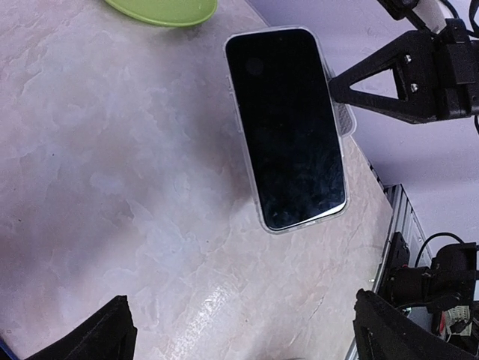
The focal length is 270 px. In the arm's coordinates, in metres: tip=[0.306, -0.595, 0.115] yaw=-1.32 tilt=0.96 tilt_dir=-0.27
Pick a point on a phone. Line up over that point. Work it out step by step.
Phone: at (277, 67)
Spot straight below the gripper: (160, 291)
Offset right in the picture ≈ 0.041 m
Offset up in the picture ≈ 0.149 m
Picture right, in the arm's axes = (cos(yaw), sin(yaw)) = (cos(-1.32), sin(-1.32)) = (0.248, -0.969)
Picture up, in the arm's axes = (-sin(yaw), cos(yaw)) = (0.969, 0.248)
Move = offset right × picture right + offset up × picture up = 0.041 × (0.248, -0.969) + 0.149 × (0.969, 0.248) = (0.155, -0.003) m
Goal = tip + move = (0.306, -0.595) + (0.155, -0.003) = (0.461, -0.598) m
Distance to move = √(0.155² + (-0.003)²) = 0.155 m
Lined up to begin with (within 0.02 m)? 0.155 ≥ 0.02, so no
